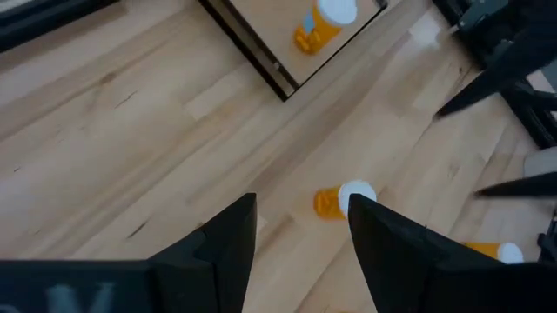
Q: Looking at the image, how far left or right of the fingertips is the bottle at pixel column 319, row 30? Tell me briefly.
A: 3.1 centimetres right, approximately.
Q: In the end effector frame, what up/down move lines me up with the bottle at pixel column 319, row 30? Answer in a sentence.
A: Offset is 8.2 centimetres up.
Q: Looking at the image, how far left or right of the fingertips is the white cap at pixel column 357, row 186? Tell me briefly.
A: 7.1 centimetres right or so.
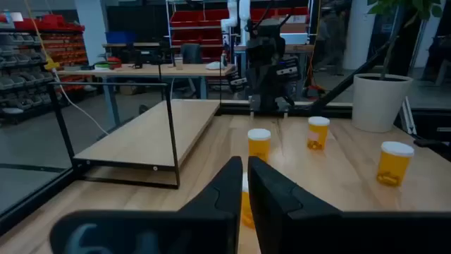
Q: Looking at the image, how far left or right of the fingertips is the white cap at pixel column 395, row 148? Tell me briefly.
A: 27.1 centimetres right, approximately.
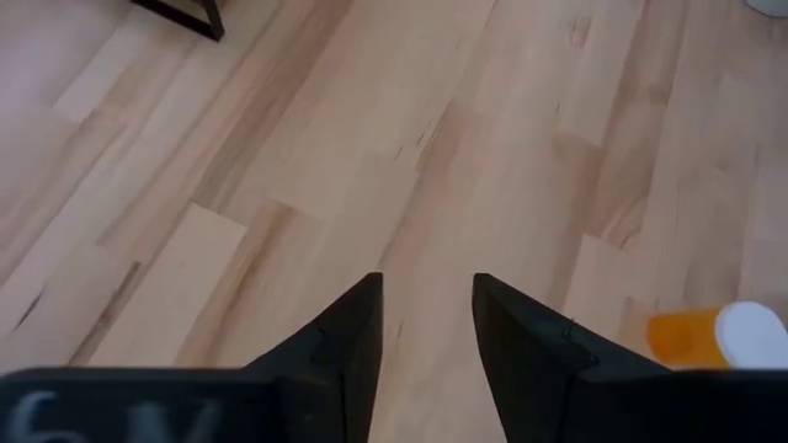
Q: Looking at the image, how far left or right of the fingertips is the white cap at pixel column 751, row 330? Tell me briefly.
A: 20.9 centimetres right, approximately.
